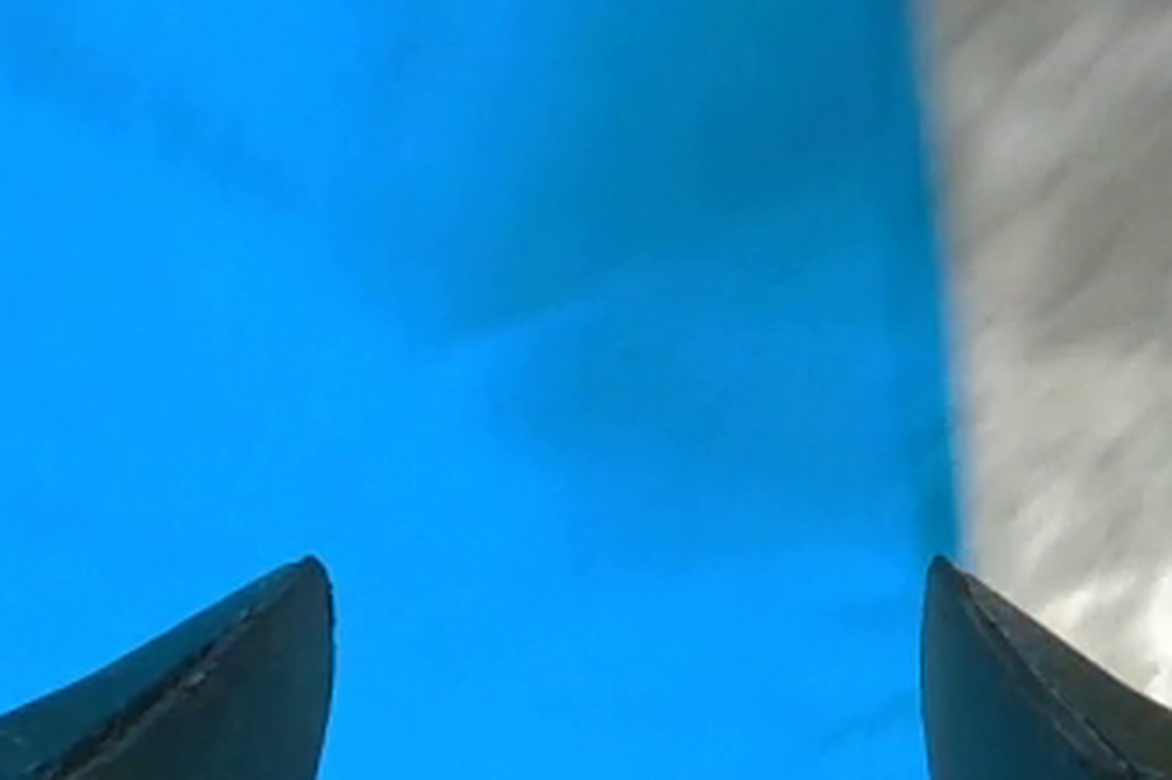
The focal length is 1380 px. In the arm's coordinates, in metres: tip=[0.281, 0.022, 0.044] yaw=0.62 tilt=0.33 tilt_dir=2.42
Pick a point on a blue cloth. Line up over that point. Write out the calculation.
Blue cloth: pixel (355, 141)
Going straight down, the gripper lands at: (652, 424)
Offset right in the picture ≈ -0.035 m
Offset up in the picture ≈ 0.039 m
Picture right, in the arm's axes = (cos(yaw), sin(yaw)) = (cos(0.62), sin(0.62)) = (0.814, 0.581)
Picture up, in the arm's axes = (-sin(yaw), cos(yaw)) = (-0.581, 0.814)
Move = offset right * picture right + offset up * picture up = -0.035 * (0.814, 0.581) + 0.039 * (-0.581, 0.814) = (-0.051, 0.011) m
Goal = tip + move = (0.281, 0.022) + (-0.051, 0.011) = (0.230, 0.033) m
Length of the move = sqrt((-0.051)^2 + 0.011^2) = 0.052 m
Lined up to begin with (within 0.02 m)? 0.052 >= 0.02, so no
